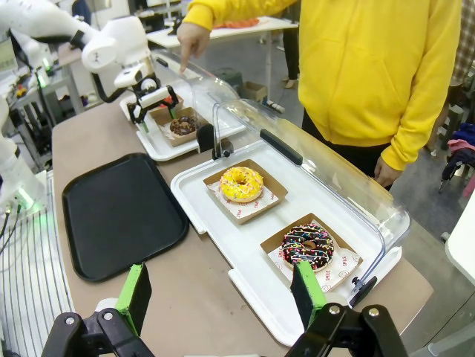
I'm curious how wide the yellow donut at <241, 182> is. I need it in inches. 3.5
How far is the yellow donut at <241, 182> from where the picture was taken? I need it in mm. 583
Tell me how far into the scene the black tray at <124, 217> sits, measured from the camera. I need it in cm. 56.2
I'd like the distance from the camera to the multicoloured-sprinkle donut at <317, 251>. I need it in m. 0.439
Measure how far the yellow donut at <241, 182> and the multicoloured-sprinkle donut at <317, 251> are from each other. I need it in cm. 22.6
